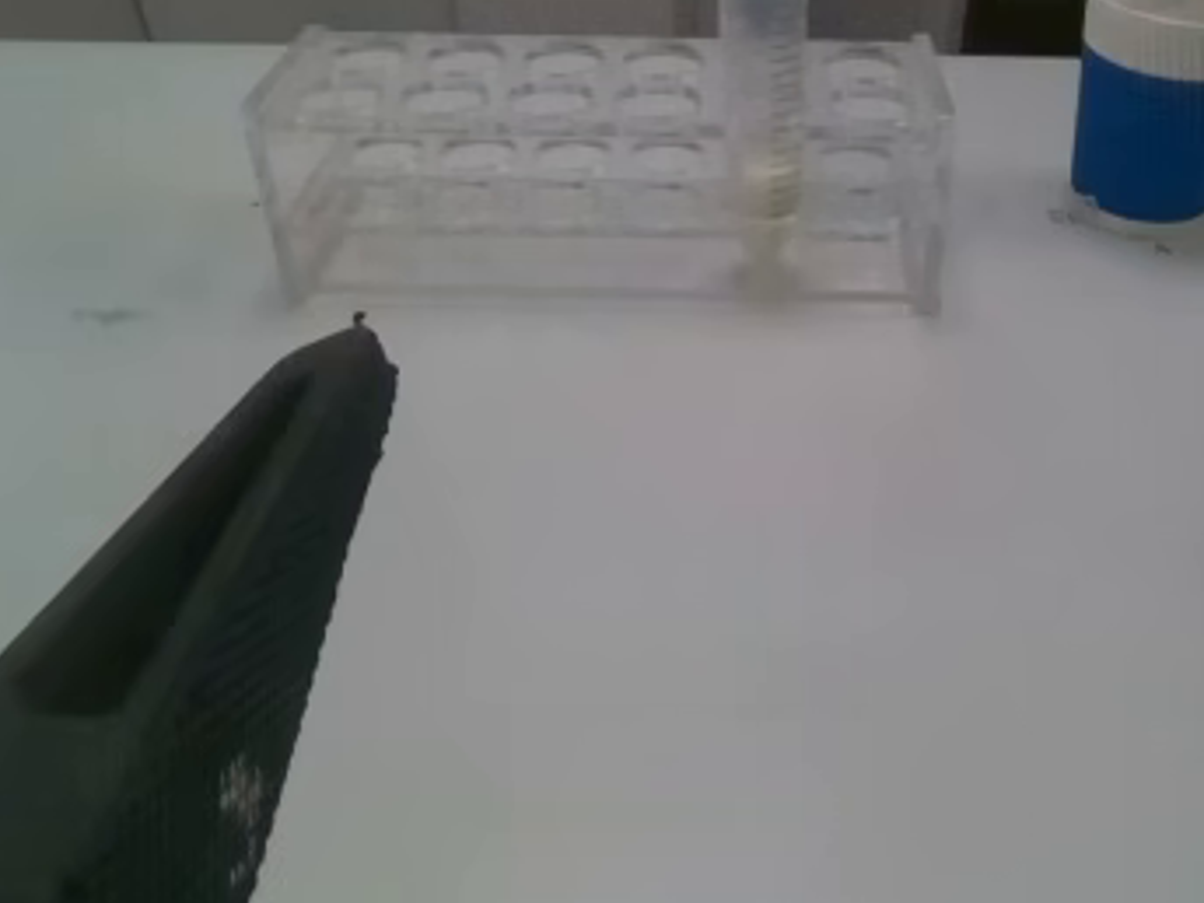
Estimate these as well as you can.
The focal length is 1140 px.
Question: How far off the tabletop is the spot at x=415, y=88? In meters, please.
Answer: 0.062 meters

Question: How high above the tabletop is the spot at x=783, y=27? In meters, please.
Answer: 0.098 meters

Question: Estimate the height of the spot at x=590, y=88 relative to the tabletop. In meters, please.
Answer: 0.061 meters

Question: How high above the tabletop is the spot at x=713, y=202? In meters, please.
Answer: 0.035 meters

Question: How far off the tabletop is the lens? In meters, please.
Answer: 0.233 meters

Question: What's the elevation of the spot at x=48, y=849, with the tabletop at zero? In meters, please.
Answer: 0.172 meters

